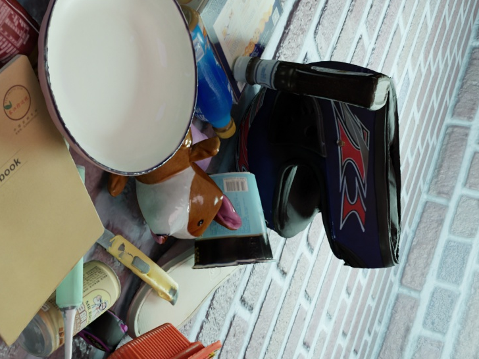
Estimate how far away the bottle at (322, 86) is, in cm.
77.3
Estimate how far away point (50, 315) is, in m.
0.61
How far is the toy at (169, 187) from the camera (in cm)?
69.3
